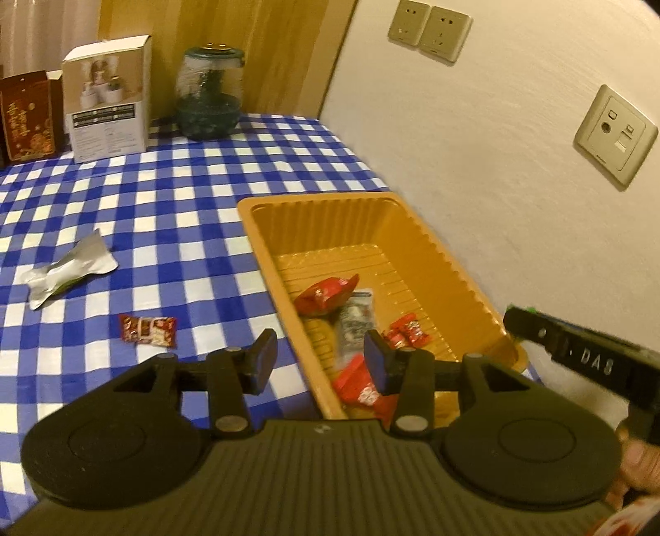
A string stretched from the spot at (482,156) to the dark lid @ (214,53) would measure 43 centimeters.
The estimated depth of the small red snack packet @ (149,330) from the camera is 23 centimeters.
Seen from the camera, the orange plastic tray @ (412,230) lies at a depth of 36 centimeters.
The nearer to the camera, of the crumpled silver wrapper @ (69,270) and the white box @ (109,98), is the crumpled silver wrapper.
The dark lid @ (214,53) is at a depth of 39 centimeters.
The distance from the camera to the spot at (482,156) is 36 centimeters.
By my estimate, the spot at (331,109) is 64 centimeters from the camera.
